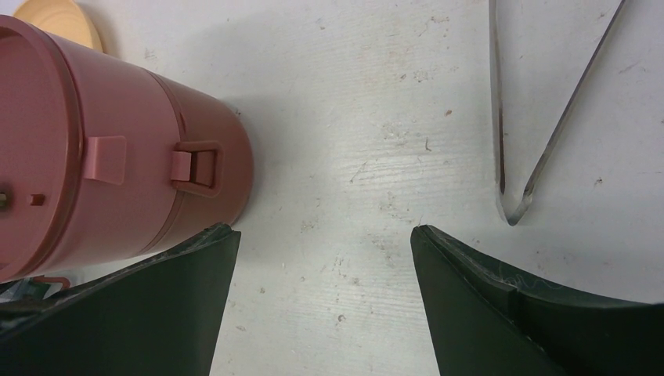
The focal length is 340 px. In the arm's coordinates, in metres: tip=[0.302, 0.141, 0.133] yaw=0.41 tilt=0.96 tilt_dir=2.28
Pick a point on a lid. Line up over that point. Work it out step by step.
Lid: pixel (40, 117)
Where the gripper would land: (388, 215)
Offset right in the image ≈ -0.149 m
Offset up in the image ≈ 0.055 m
Image right, in the arm's axes = (cos(yaw), sin(yaw)) = (cos(0.41), sin(0.41)) = (0.917, 0.399)
Image up, in the arm's axes = (-sin(yaw), cos(yaw)) = (-0.399, 0.917)
Move = offset right * image right + offset up * image up = -0.149 * (0.917, 0.399) + 0.055 * (-0.399, 0.917) = (-0.159, -0.009) m
Goal = tip + move = (0.302, 0.141) + (-0.159, -0.009) = (0.143, 0.132) m
Distance to move = sqrt((-0.159)^2 + (-0.009)^2) = 0.159 m
Lined up already (within 0.02 m)? 0.159 >= 0.02, so no
